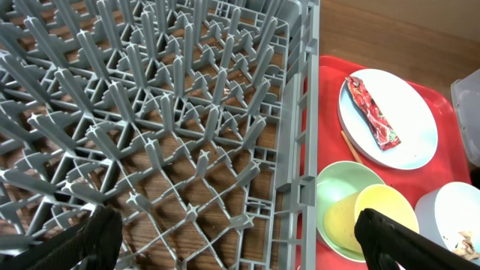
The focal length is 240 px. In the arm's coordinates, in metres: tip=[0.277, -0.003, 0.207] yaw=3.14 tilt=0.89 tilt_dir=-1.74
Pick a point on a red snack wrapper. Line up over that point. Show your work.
Red snack wrapper: at (373, 112)
Spot straight below the gripper: (203, 235)
Gap right in the image ~ 0.263 m
Gap up in the image ~ 0.189 m
Image right, in the arm's axes = (cos(yaw), sin(yaw)) = (cos(3.14), sin(3.14)) = (-1.000, 0.002)
Image up, in the arm's axes = (-sin(yaw), cos(yaw)) = (-0.002, -1.000)
Move = gap right * image right + gap up * image up = 0.263 * (-1.000, 0.002) + 0.189 * (-0.002, -1.000) = (-0.263, -0.188) m
New position = tip + move = (0.277, -0.003) + (-0.263, -0.188) = (0.014, -0.191) m
Distance to move = sqrt((-0.263)**2 + (-0.188)**2) = 0.323 m
Already lined up (within 0.02 m)? 0.323 >= 0.02, so no
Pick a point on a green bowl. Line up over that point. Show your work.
Green bowl: at (327, 189)
Spot straight below the gripper: (203, 235)
Gap right in the image ~ 0.171 m
Gap up in the image ~ 0.063 m
Image right, in the arm's axes = (cos(yaw), sin(yaw)) = (cos(3.14), sin(3.14)) = (-1.000, 0.002)
Image up, in the arm's axes = (-sin(yaw), cos(yaw)) = (-0.002, -1.000)
Move = gap right * image right + gap up * image up = 0.171 * (-1.000, 0.002) + 0.063 * (-0.002, -1.000) = (-0.171, -0.063) m
New position = tip + move = (0.277, -0.003) + (-0.171, -0.063) = (0.106, -0.066) m
Distance to move = sqrt((-0.171)**2 + (-0.063)**2) = 0.182 m
Already lined up (within 0.02 m)? 0.182 >= 0.02, so no
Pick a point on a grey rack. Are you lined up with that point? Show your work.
Grey rack: at (188, 112)
Spot straight below the gripper: (203, 235)
Gap right in the image ~ -0.030 m
Gap up in the image ~ 0.148 m
Image right, in the arm's axes = (cos(yaw), sin(yaw)) = (cos(3.14), sin(3.14)) = (-1.000, 0.002)
Image up, in the arm's axes = (-sin(yaw), cos(yaw)) = (-0.002, -1.000)
Move = gap right * image right + gap up * image up = -0.030 * (-1.000, 0.002) + 0.148 * (-0.002, -1.000) = (0.030, -0.148) m
New position = tip + move = (0.277, -0.003) + (0.030, -0.148) = (0.307, -0.151) m
Distance to move = sqrt(0.030**2 + (-0.148)**2) = 0.151 m
Lined up (within 0.02 m)? 0.151 >= 0.02, so no
